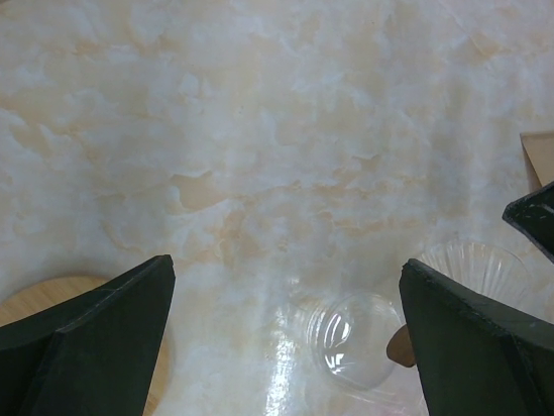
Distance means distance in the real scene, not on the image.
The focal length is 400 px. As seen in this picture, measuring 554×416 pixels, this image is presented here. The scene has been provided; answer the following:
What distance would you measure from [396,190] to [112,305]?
29.4 centimetres

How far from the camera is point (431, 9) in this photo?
0.376 metres

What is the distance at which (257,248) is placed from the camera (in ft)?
1.004

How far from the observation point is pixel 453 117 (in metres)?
0.377

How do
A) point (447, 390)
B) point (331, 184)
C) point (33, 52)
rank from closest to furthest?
point (447, 390) → point (33, 52) → point (331, 184)

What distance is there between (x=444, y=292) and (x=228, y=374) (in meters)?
0.227

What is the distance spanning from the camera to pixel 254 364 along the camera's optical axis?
0.982 feet

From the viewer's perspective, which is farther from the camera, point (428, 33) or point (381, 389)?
point (428, 33)

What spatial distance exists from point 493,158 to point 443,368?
0.344 meters

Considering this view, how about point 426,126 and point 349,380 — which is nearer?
point 349,380

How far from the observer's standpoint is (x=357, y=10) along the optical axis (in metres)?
0.350

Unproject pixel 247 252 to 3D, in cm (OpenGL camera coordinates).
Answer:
(-2.2, -3.5, -30.4)

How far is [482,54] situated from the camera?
0.394m

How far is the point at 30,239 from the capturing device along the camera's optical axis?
25.8 cm

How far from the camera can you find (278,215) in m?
0.313

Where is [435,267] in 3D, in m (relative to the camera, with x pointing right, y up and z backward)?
(0.145, -0.054, -0.356)

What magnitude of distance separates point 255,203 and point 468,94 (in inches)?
9.58
